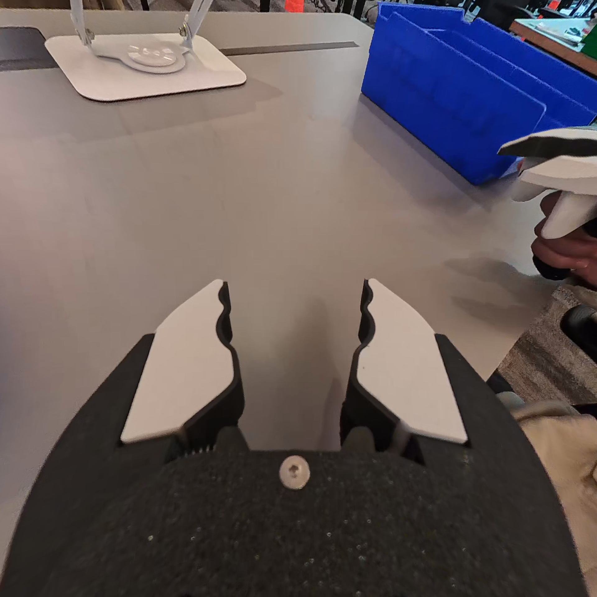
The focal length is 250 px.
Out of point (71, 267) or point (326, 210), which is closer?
point (71, 267)

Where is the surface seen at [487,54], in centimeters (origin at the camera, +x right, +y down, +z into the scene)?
(32.0, -41.5, 42.5)

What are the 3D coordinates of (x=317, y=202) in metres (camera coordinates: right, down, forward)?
(0.021, -0.108, 0.281)

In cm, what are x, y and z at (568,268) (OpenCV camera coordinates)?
(26.2, -2.9, 24.3)

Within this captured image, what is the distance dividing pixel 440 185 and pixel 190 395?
398 millimetres

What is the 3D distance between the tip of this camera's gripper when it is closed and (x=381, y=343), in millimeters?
70

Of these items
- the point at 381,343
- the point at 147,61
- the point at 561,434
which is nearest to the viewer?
the point at 381,343

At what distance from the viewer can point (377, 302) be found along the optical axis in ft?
0.344

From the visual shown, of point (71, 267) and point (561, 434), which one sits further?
point (561, 434)

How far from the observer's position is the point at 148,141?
279 millimetres

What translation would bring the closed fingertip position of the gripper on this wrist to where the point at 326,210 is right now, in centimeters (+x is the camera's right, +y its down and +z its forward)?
(3.3, -8.7, 13.3)

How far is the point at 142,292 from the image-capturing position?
0.635ft

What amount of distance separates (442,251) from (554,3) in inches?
228.32

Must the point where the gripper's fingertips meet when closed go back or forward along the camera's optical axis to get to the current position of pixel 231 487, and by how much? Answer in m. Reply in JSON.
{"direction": "back", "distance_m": 0.096}

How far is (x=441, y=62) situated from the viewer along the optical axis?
12.49 inches

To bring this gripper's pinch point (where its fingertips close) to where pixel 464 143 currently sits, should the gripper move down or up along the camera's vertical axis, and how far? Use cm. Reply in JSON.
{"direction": "up", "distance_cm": 20.1}

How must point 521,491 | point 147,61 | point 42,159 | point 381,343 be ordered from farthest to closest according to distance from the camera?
point 147,61 → point 42,159 → point 381,343 → point 521,491

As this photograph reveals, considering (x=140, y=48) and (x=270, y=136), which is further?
(x=140, y=48)

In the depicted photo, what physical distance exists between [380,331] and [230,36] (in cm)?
63.3

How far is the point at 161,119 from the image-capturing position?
0.303 meters

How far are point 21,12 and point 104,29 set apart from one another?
0.347 feet

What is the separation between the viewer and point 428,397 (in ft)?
0.221

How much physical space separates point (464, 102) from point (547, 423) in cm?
40.0

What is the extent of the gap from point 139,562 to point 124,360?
0.176 feet

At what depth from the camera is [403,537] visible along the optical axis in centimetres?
4.1

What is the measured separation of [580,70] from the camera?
1114 millimetres

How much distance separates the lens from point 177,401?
0.066 meters
